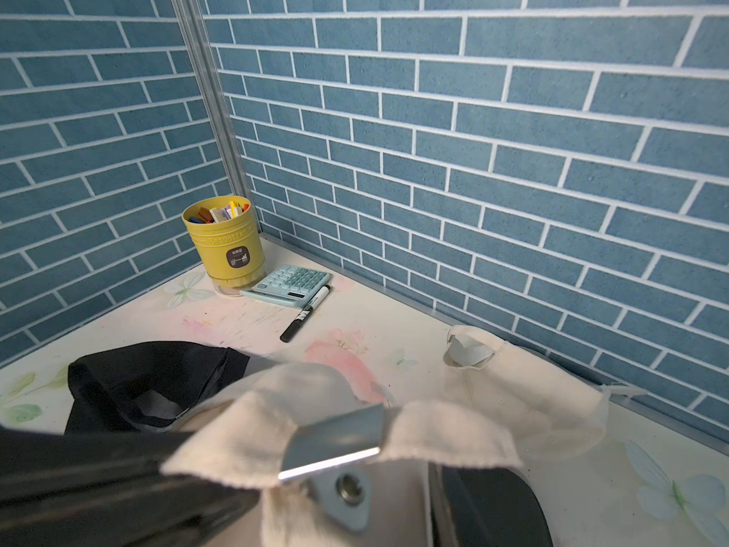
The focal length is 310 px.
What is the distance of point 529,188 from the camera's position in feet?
1.324

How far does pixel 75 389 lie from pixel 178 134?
51.5 centimetres

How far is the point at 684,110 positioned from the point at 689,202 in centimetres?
8.9

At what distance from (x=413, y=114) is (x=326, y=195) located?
264 mm

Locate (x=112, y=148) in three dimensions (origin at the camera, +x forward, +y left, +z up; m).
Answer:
(0.637, 0.476, 0.220)

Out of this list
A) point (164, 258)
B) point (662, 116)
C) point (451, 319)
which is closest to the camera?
point (662, 116)

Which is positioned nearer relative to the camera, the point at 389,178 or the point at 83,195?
the point at 389,178

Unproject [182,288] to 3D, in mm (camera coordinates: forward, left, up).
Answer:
(701, 390, -32)

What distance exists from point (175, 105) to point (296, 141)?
0.893 ft

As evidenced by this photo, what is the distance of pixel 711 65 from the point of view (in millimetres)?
260

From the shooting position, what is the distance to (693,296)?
336mm

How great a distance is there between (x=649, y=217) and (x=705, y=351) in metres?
0.185

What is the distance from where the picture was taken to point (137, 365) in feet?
1.506

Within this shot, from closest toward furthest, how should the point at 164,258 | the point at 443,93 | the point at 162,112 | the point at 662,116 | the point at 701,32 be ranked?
1. the point at 701,32
2. the point at 662,116
3. the point at 443,93
4. the point at 162,112
5. the point at 164,258

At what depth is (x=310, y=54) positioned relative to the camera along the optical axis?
530mm

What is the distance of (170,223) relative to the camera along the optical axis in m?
0.756

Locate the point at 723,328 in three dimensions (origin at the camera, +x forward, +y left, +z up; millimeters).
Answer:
(330, -433, -62)

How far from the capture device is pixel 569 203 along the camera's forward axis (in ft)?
1.248

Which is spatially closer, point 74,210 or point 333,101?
point 333,101

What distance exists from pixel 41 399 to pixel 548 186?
0.791 m

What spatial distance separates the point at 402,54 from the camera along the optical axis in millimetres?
433

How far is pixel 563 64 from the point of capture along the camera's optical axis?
0.327 metres

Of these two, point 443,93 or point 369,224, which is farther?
point 369,224
